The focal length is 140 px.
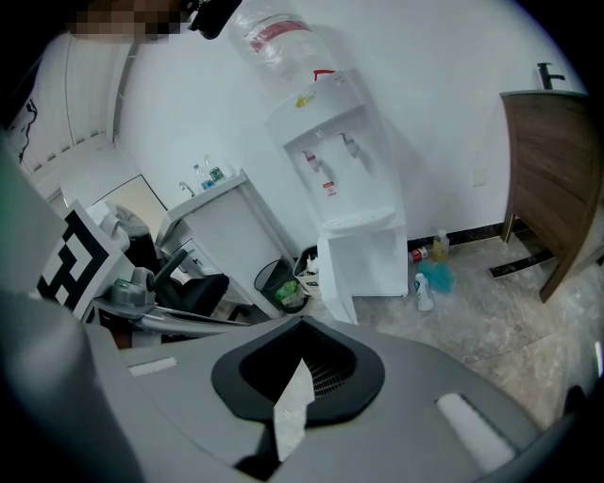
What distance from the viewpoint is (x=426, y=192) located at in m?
0.50

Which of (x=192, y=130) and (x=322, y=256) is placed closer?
(x=322, y=256)

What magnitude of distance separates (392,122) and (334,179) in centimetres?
36.9

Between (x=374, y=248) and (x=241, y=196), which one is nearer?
(x=374, y=248)

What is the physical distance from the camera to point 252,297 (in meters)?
0.71

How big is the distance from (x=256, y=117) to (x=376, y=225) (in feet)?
2.36

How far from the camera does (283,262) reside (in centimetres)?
105.0

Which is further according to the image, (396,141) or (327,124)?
(396,141)

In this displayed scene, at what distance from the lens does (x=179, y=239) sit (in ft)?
1.95

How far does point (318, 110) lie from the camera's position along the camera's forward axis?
0.27 metres

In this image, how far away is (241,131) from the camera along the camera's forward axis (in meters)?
0.60

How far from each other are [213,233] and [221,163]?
486 mm

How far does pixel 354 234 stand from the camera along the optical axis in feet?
1.44

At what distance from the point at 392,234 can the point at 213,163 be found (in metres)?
0.96

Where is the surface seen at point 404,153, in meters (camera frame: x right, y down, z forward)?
(0.411, -0.359, 0.448)

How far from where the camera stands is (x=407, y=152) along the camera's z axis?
0.44 m

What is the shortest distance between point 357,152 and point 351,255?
344 millimetres

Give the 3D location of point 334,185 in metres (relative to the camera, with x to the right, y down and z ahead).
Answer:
(0.097, -0.173, 0.411)

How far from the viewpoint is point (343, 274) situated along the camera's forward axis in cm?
59.4

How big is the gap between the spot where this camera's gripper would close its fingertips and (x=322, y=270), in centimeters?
29.6

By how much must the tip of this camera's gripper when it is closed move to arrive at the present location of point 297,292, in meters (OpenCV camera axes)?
(-0.021, 0.238, 0.683)

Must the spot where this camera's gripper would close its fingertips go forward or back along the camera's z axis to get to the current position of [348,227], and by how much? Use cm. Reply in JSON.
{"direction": "forward", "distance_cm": 31.5}

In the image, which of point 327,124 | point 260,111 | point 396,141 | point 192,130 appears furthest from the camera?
point 192,130

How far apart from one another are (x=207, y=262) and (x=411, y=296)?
96.3 centimetres

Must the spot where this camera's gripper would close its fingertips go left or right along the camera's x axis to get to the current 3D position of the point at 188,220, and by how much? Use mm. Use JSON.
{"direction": "left", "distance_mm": 465}

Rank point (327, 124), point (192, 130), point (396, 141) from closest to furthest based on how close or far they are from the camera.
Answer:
1. point (327, 124)
2. point (396, 141)
3. point (192, 130)

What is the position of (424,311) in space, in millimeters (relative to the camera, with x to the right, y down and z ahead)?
(493, 283, 440)
